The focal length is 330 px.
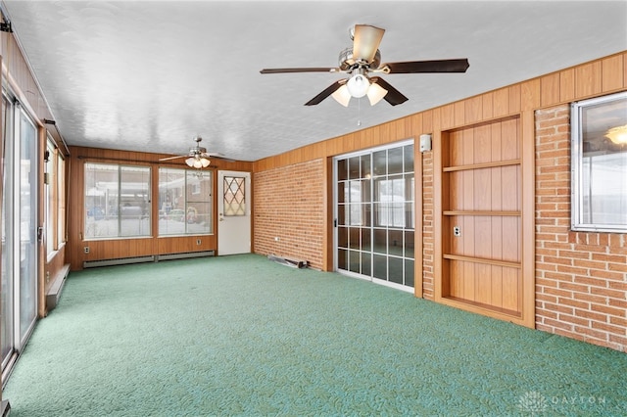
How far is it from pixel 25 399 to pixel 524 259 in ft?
13.9

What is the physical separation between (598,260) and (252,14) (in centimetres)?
344

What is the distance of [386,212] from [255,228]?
14.6ft

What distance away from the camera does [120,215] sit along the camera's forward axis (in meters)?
6.99

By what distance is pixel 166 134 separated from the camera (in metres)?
5.50

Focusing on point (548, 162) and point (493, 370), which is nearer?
point (493, 370)

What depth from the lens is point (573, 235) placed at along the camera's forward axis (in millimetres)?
2988

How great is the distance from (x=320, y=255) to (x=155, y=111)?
3705 mm

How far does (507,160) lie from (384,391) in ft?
9.12

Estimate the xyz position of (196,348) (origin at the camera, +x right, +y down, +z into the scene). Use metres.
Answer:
(-1.01, 1.22, 2.82)

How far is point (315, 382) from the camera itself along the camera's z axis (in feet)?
7.50

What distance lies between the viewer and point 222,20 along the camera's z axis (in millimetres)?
2197

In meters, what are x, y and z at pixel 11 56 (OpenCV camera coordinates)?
(-2.20, -1.11, 2.37)

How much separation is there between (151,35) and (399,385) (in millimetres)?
3051

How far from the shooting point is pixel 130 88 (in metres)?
3.41

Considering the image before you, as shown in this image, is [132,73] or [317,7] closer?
[317,7]

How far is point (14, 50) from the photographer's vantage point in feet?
7.96

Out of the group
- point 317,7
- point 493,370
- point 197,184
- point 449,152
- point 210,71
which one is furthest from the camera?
point 197,184

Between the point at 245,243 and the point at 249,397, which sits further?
the point at 245,243

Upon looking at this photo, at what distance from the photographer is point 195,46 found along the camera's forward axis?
2.55m

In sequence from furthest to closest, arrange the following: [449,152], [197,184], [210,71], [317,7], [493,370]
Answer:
[197,184]
[449,152]
[210,71]
[493,370]
[317,7]

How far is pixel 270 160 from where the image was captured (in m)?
7.86

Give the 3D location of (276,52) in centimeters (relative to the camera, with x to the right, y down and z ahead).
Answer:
(-30, -127, 264)
